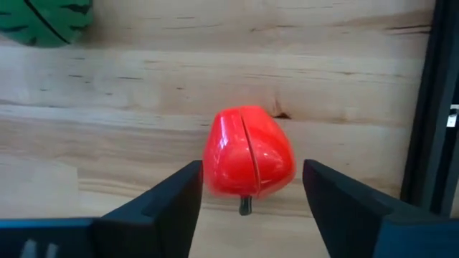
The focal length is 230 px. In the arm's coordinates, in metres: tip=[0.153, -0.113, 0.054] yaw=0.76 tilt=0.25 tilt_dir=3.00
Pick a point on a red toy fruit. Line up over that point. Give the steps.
Red toy fruit: at (249, 160)
Spot straight below the gripper: (255, 163)
Offset right in the picture ≈ -0.004 m
Offset up in the picture ≈ 0.002 m
Picture right, in the arm's axes = (cos(yaw), sin(yaw)) = (cos(0.76), sin(0.76)) = (0.725, 0.689)
Picture up, in the arm's axes = (-sin(yaw), cos(yaw)) = (-0.689, 0.725)
Move = offset right × picture right + offset up × picture up = -0.004 × (0.725, 0.689) + 0.002 × (-0.689, 0.725) = (-0.004, -0.001) m
New position = tip + move = (0.153, -0.113) + (-0.004, -0.001) = (0.149, -0.114) m
Distance to move = √((-0.004)² + (-0.001)²) = 0.004 m
Lined up before moving (within 0.02 m)? 0.004 < 0.02, so yes
